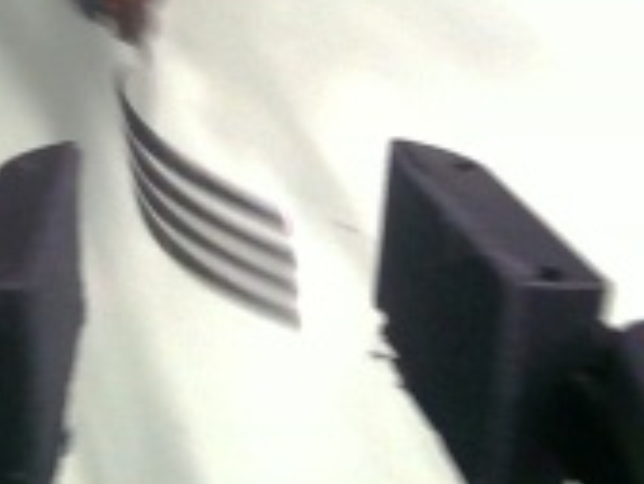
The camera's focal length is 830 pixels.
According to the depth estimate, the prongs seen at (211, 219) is 25.0 centimetres from the camera.
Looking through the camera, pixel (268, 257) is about 24.3 centimetres away.
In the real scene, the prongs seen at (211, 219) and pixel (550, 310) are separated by 18.1 centimetres, point to point.
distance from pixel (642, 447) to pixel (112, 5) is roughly 19.3 centimetres
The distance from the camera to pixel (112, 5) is 22.4 centimetres.
